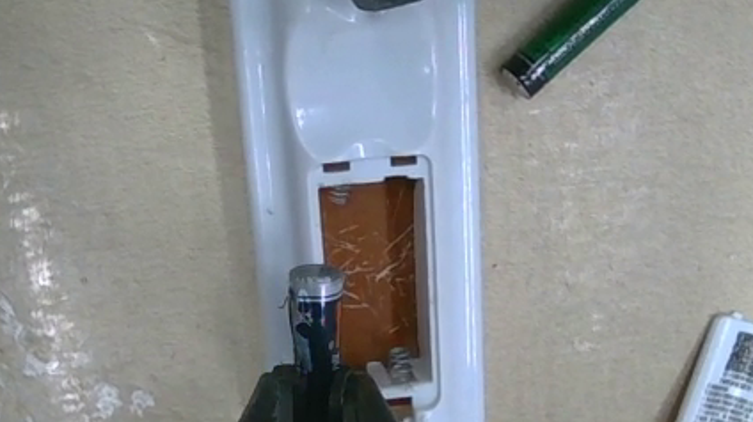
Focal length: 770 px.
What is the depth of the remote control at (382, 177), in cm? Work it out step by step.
Actual size ≈ 4.8 cm
Endpoints: (249, 182), (480, 174)
Size in pixels = √((480 - 249)² + (182 - 174)²) = 231 px
Depth = focal length · actual size / size in pixels = 770 · 4.8 / 231 = 16.0 cm
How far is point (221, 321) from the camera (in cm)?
18.0
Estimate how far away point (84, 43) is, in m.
0.161
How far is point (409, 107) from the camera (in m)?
0.151
